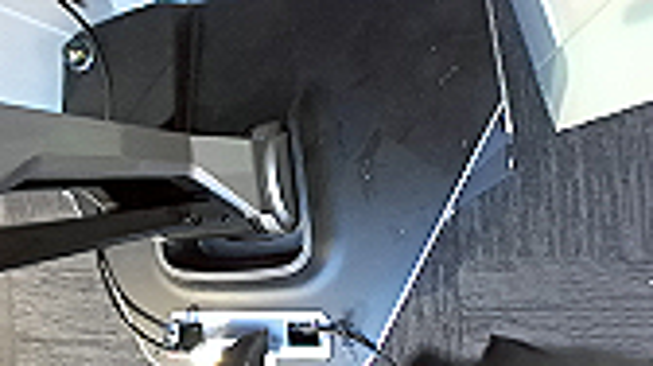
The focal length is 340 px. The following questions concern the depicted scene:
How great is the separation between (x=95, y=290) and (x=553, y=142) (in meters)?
1.113

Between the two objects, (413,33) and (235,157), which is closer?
(235,157)

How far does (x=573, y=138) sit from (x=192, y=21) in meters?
0.675

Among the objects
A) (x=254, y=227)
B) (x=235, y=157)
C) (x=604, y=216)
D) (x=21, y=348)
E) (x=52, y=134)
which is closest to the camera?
(x=52, y=134)

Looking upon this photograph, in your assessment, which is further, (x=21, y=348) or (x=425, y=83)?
(x=21, y=348)

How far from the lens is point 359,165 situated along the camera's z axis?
40.3cm

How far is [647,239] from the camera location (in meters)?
0.563

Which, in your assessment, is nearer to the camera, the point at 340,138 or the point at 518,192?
the point at 340,138

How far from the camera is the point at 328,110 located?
0.422 meters

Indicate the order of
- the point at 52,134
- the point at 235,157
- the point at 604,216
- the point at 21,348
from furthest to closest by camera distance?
the point at 21,348
the point at 604,216
the point at 235,157
the point at 52,134

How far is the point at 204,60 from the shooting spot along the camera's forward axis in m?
0.529

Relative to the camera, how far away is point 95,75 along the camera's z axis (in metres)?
0.545

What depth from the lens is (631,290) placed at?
1.868ft

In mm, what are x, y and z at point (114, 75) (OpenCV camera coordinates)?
(-321, -174, 534)

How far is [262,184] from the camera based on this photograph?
0.342m

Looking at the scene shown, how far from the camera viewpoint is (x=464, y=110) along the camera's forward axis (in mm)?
373

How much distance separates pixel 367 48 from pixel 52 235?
14.44 inches

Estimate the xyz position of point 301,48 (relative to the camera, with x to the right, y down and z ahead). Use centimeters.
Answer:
(-2.1, -17.9, 44.2)

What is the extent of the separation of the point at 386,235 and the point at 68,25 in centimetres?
73.9

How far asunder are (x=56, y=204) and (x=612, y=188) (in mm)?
1253

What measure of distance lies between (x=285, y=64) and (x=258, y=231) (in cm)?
24.7

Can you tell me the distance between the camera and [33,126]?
6.26 inches

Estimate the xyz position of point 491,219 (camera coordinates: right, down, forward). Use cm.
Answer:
(32.6, 6.3, 63.2)
